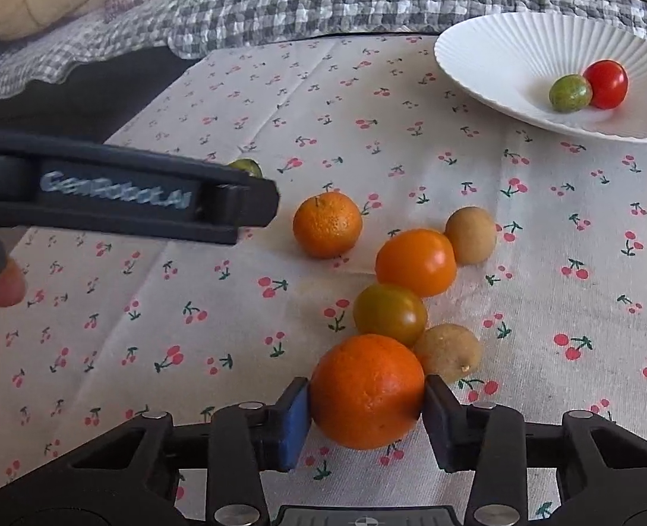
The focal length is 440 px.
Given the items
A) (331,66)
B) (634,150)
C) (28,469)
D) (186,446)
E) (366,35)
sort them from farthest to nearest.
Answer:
(366,35) → (331,66) → (634,150) → (28,469) → (186,446)

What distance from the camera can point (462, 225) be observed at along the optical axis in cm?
20.8

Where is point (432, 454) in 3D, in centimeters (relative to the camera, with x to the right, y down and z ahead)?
(4.2, 7.6, 15.9)

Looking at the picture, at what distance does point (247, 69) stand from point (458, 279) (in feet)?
1.187

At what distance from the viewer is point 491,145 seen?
0.274 m

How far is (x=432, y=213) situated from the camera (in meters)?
0.244

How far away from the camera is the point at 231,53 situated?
0.501m

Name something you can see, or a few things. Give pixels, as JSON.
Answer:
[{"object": "green fruit", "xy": [244, 167]}]

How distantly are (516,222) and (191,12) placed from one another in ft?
1.819

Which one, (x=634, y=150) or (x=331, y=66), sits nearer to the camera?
(x=634, y=150)

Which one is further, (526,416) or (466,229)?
(466,229)

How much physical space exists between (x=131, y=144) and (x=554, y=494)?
1.414 ft

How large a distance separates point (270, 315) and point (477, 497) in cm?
17.5

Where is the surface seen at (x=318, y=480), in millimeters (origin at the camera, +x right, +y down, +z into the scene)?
(-4, 87, 164)

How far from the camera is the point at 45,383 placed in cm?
23.2

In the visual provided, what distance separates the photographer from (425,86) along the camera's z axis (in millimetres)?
344

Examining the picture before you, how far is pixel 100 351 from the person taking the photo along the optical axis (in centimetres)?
23.8

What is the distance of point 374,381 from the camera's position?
0.393 feet
